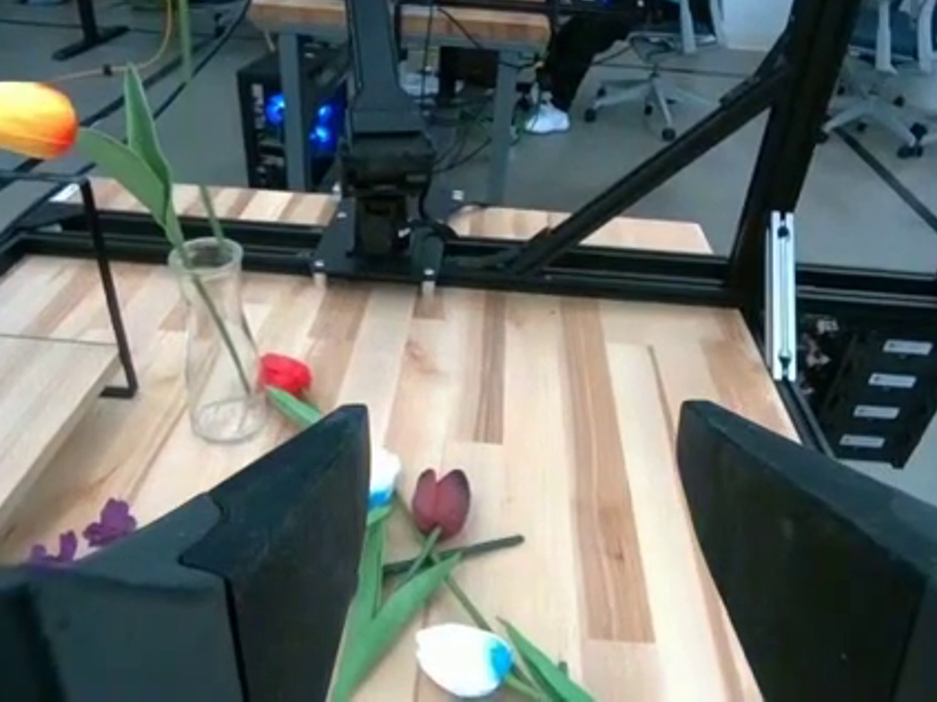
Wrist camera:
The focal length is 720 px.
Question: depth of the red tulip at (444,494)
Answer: Maybe 45 centimetres.

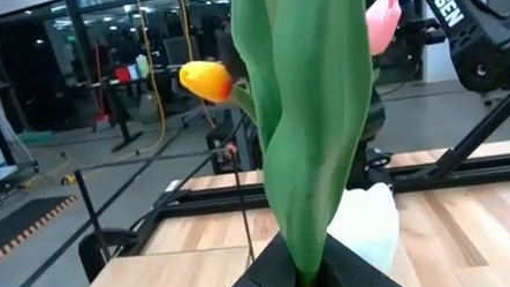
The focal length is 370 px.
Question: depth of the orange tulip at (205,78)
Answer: Maybe 30 centimetres.

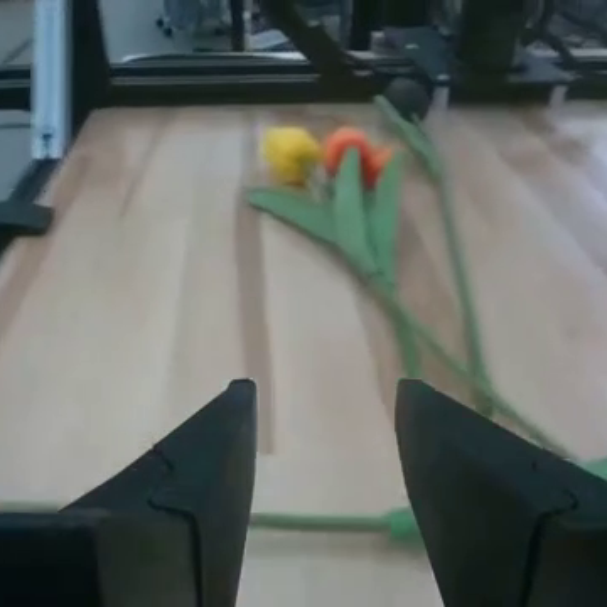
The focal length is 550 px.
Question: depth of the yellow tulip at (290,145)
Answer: Maybe 35 centimetres.

